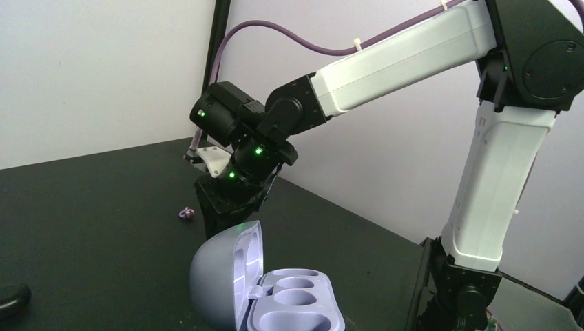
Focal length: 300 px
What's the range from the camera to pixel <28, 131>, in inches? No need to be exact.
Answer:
22 in
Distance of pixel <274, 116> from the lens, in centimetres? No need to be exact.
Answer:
33 cm
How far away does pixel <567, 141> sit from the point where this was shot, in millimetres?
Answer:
555 mm
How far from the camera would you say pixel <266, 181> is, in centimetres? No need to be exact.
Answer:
41 cm
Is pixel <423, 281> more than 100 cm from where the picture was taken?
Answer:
nope
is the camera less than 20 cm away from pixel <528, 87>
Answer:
nope
